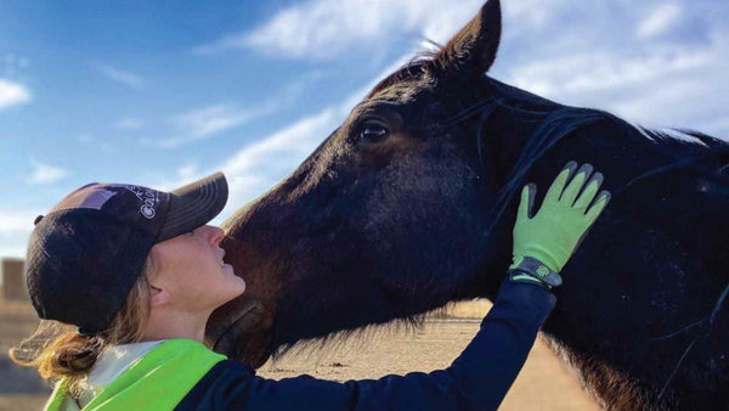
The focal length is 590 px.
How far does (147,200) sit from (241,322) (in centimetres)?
73

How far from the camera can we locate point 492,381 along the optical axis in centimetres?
174

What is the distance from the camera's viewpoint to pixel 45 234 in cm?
187

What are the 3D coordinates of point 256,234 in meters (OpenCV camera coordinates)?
(-0.47, 0.13, 2.61)

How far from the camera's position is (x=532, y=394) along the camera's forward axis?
9.86m

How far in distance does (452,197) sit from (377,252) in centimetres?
40

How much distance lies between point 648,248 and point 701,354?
41 centimetres

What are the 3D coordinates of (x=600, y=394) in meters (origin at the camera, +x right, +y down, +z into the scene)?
(0.96, 0.77, 2.41)

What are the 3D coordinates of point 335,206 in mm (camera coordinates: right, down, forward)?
(-125, 3, 2611)

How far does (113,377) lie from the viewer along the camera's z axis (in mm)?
1771

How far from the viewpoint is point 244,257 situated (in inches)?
101

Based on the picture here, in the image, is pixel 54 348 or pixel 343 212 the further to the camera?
pixel 343 212

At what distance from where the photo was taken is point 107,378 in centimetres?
178

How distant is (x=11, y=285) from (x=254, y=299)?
42.2 metres

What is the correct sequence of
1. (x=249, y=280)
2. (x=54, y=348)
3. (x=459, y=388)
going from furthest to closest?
1. (x=249, y=280)
2. (x=54, y=348)
3. (x=459, y=388)

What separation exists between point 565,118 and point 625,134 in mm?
255

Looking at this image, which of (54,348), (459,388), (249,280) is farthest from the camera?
(249,280)

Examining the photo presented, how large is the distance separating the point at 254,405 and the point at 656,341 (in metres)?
1.50

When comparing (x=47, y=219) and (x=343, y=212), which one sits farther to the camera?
(x=343, y=212)

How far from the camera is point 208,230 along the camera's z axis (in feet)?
7.66

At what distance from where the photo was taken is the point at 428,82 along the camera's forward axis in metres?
2.69

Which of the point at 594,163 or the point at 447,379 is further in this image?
the point at 594,163

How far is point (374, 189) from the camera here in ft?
8.48
